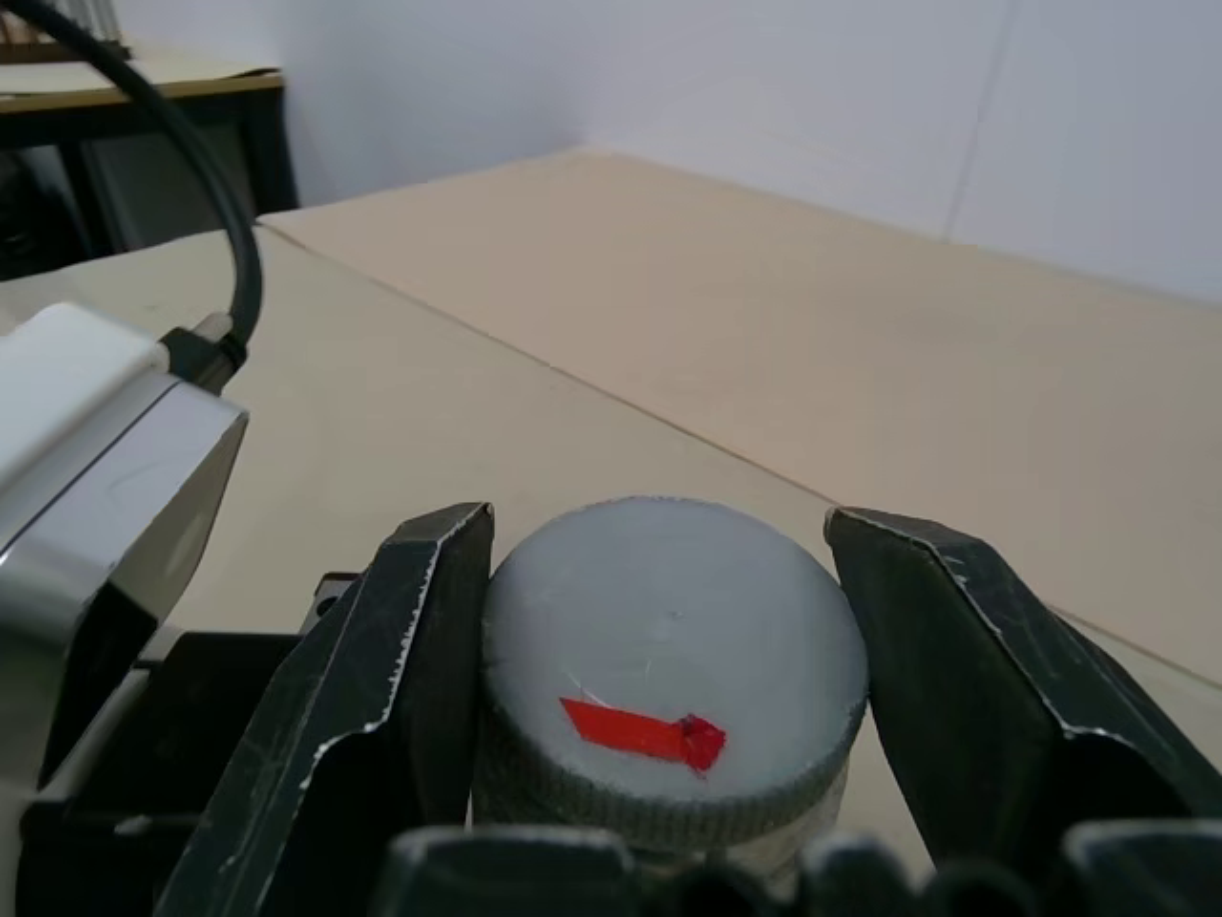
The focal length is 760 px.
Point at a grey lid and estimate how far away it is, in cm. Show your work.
Position in the image: (655, 606)
Opposite edges: (485, 672), (865, 672)
Apparent size = 865 − 485 = 380 px
Physical size ≈ 4.2 cm
Distance from the camera = focal length × physical size / apparent size = 760 × 4.2 / 380 = 8.4 cm
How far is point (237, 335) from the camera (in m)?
0.14
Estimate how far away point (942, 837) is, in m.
0.07
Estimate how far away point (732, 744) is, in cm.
7.4
